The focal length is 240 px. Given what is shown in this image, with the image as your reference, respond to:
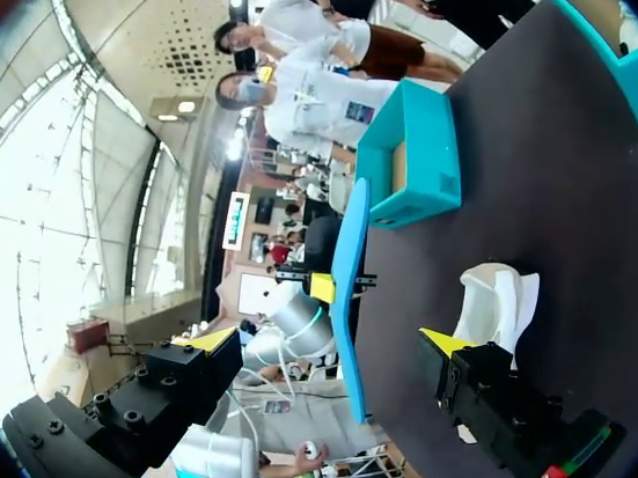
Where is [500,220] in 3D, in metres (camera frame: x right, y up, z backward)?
(0.309, 0.034, -0.332)

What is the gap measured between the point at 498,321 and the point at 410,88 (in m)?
0.51

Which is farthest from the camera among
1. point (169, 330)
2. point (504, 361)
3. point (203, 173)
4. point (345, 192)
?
point (203, 173)

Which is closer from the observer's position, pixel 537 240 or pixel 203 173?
pixel 537 240

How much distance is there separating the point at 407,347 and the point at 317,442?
56.5cm

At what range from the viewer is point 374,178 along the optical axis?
0.80 meters

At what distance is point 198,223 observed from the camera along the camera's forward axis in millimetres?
6974

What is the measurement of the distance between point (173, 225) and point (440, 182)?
7437mm

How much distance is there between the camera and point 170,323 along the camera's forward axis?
582.8 centimetres

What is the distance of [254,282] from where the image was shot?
6.98m

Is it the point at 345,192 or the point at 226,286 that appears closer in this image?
the point at 345,192

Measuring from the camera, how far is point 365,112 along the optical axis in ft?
2.92

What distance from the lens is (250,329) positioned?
3060 mm

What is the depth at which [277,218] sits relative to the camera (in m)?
7.37

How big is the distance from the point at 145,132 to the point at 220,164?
2.67m

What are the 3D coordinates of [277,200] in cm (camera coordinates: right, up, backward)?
(-127.9, 117.1, -734.8)

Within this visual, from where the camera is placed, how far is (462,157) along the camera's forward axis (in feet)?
1.47

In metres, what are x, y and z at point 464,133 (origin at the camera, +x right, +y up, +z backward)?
(0.322, 0.238, -0.436)

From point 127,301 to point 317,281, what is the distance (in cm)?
668.5

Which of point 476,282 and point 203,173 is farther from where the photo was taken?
point 203,173

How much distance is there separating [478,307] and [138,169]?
7158 millimetres

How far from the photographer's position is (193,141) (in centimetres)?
608.3

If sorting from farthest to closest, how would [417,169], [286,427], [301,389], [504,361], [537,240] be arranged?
1. [301,389]
2. [286,427]
3. [417,169]
4. [537,240]
5. [504,361]
